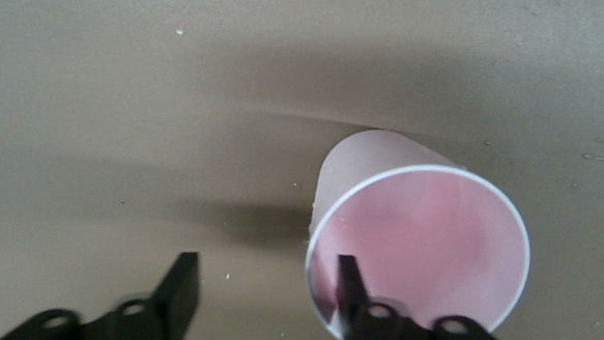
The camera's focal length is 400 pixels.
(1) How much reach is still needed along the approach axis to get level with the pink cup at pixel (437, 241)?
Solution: The pink cup at pixel (437, 241) lies ahead of the gripper tips, along the gripper axis, by 2.1 centimeters.
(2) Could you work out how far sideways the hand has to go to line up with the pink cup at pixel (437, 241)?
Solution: To be in line with the pink cup at pixel (437, 241), the fingertips should slide 7.7 centimeters to the right.
